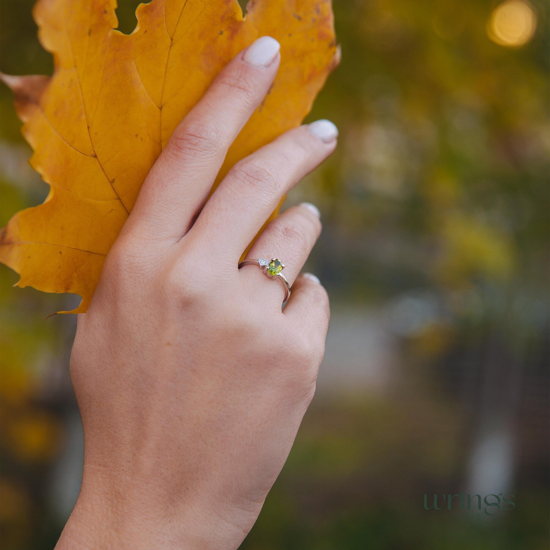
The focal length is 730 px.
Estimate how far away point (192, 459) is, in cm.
23.3
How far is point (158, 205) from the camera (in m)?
0.237
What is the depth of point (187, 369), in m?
0.233
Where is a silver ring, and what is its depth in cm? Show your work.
Pixel: (270, 271)
Edges: (243, 259), (289, 286)
Size in pixels = √((289 - 243)² + (286 - 259)²) = 53 px
Real size ≈ 1.8 cm
Depth = focal length · real size / size in pixels = 730 · 1.8 / 53 = 24.8 cm
